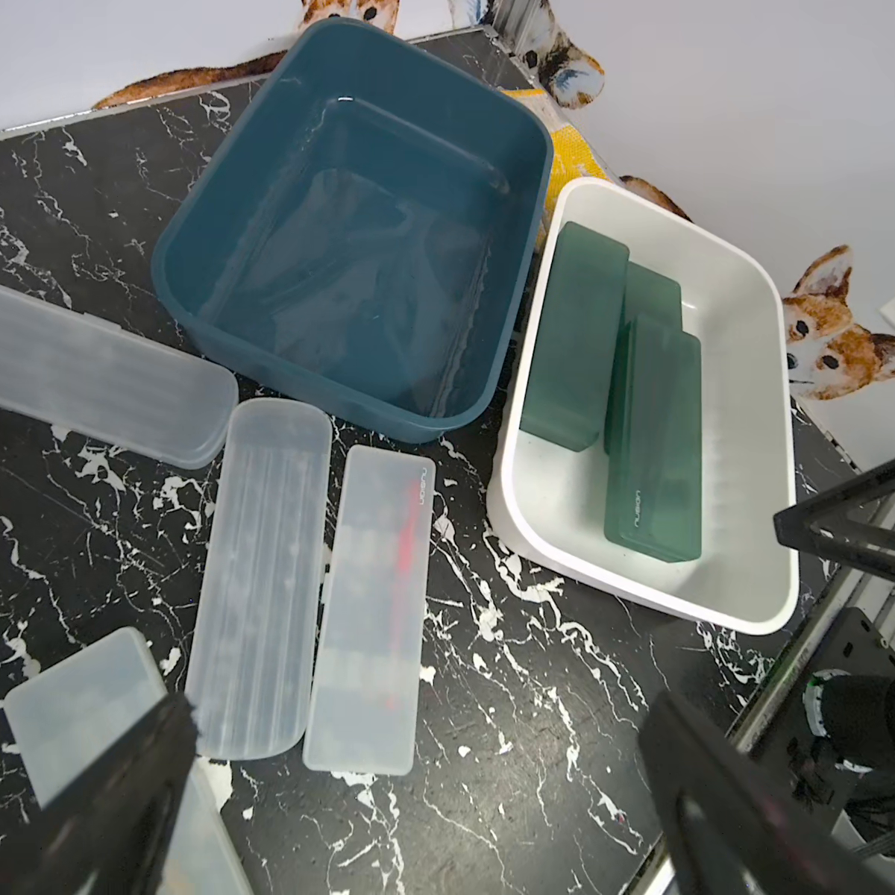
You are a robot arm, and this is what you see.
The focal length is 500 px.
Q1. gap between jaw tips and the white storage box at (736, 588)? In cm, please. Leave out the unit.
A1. 40.2

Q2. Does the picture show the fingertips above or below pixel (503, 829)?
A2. above

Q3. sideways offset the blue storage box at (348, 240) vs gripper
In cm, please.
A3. 6.9 left

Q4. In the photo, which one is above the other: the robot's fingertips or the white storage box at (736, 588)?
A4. the white storage box at (736, 588)

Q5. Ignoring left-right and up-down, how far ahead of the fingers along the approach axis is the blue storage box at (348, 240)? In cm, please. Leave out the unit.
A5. 42.1

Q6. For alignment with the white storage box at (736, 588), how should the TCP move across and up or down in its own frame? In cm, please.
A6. 25.2 right; 19.7 down

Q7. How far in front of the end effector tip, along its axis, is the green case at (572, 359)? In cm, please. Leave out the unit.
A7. 32.8

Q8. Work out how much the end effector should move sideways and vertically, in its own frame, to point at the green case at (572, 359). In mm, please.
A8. 121 right; 44 down

